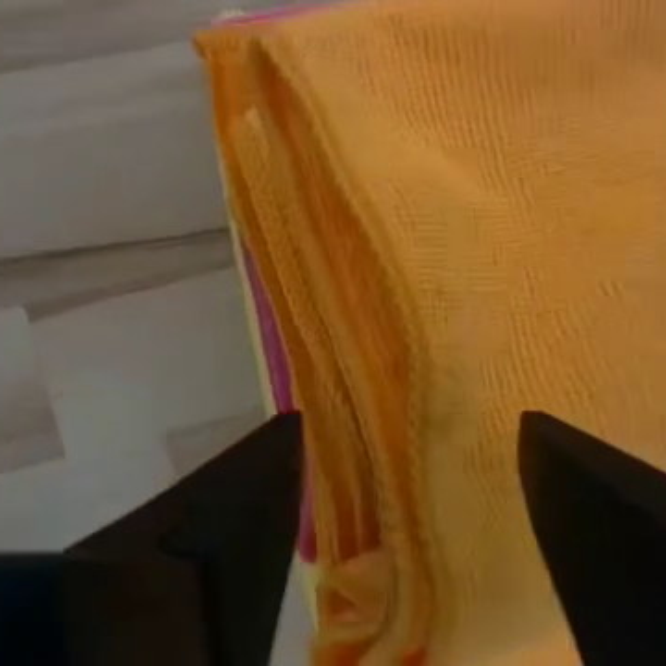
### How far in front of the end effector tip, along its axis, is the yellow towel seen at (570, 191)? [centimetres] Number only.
6.2

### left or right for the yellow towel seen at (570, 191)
right

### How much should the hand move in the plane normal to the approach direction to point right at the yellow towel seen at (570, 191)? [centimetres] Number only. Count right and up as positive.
[4.3, 3.8]

